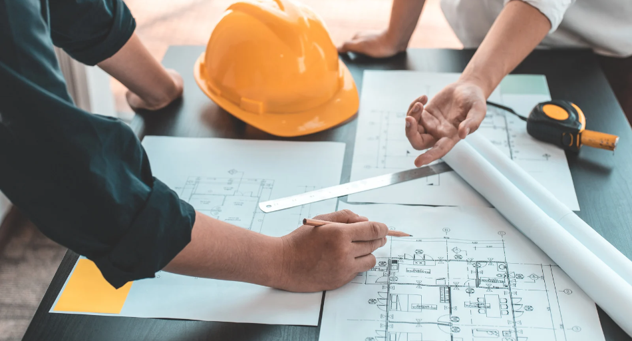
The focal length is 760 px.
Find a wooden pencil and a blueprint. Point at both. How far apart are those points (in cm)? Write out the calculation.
Wooden pencil: pixel (324, 223), depth ≈ 94.9 cm
Blueprint: pixel (226, 200), depth ≈ 106.6 cm
Difference across the image ≈ 13.9 cm
Depth difference = 106.6 − 94.9 = 11.7 cm
Total distance = √(difference across the image² + depth difference²) = √(13.9² + 11.7²) = 18.2 cm
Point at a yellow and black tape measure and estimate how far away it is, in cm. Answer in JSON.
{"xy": [563, 126], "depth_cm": 111.1}
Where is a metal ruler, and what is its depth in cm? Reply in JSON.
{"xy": [353, 187], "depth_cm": 107.5}
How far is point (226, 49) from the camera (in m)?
1.142
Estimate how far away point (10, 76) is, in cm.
72.5
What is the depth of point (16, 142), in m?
0.744
